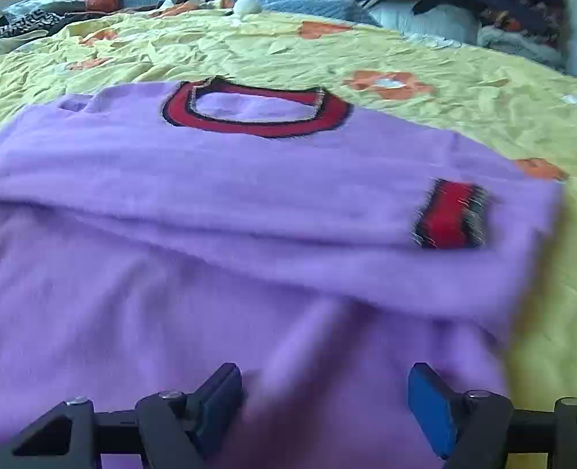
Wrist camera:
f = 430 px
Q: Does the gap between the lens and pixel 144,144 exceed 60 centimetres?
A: no
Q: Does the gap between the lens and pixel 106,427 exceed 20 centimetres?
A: no
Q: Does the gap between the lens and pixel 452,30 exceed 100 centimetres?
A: yes
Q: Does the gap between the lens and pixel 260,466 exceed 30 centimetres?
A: no
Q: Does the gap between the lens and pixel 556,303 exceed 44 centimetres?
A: no
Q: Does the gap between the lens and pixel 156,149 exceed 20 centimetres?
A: yes
